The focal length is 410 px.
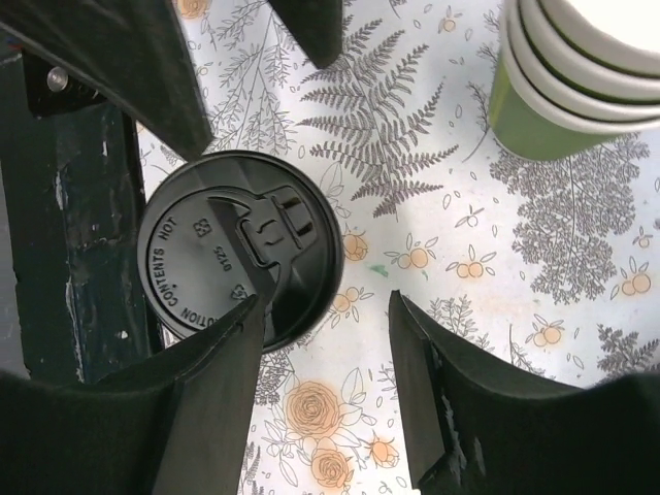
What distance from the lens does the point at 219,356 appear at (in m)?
0.090

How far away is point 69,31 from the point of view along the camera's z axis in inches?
3.80

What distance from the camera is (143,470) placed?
0.060 metres

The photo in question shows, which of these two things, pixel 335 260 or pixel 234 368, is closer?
pixel 234 368

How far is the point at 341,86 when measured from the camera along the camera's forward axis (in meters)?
0.282

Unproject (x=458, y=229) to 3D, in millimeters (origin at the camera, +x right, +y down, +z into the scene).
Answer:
(83, -15, 264)

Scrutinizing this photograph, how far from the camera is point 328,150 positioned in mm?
283

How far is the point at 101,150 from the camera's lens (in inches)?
12.74

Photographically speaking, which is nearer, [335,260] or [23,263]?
[335,260]

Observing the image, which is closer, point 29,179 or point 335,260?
point 335,260

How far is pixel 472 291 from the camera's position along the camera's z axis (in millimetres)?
262

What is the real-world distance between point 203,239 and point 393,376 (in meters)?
0.166

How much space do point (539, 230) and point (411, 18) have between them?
0.543ft

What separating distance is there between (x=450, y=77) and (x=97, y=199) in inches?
11.11

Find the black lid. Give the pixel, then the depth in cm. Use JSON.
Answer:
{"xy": [235, 248], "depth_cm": 16.5}

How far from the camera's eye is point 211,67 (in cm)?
30.3

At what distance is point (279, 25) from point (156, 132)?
0.733ft

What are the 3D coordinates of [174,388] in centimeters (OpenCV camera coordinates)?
(-2.6, 2.3, 6.8)
